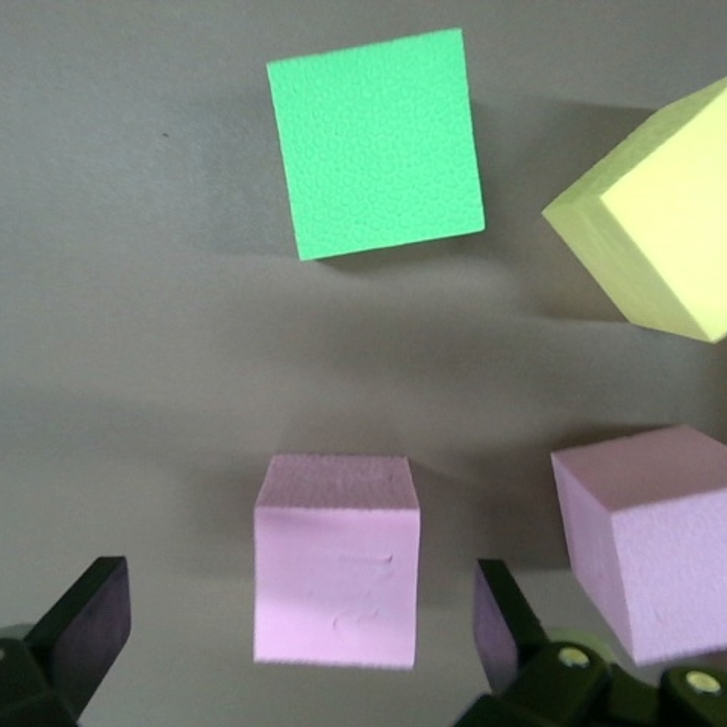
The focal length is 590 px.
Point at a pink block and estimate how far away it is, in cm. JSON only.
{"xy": [336, 562], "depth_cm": 21.0}
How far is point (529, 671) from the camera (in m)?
0.101
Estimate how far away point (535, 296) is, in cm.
25.0
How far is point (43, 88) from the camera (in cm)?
23.7
